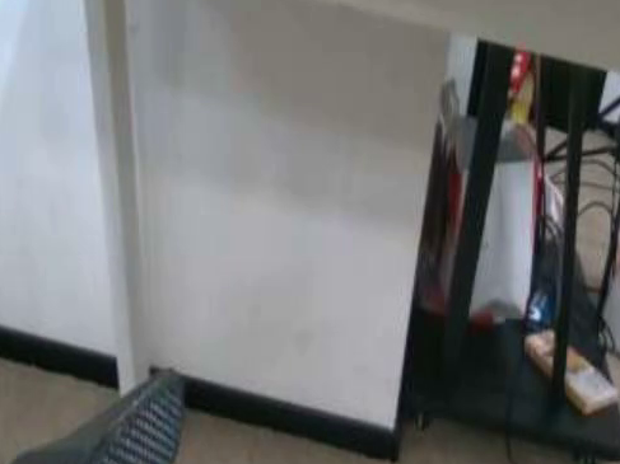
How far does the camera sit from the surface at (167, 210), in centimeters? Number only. 100.3
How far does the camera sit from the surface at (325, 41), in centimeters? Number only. 87.2
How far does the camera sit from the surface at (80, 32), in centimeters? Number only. 94.9
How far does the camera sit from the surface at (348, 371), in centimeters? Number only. 102.4
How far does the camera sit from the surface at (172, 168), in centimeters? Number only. 98.0
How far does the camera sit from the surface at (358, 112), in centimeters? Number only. 89.0
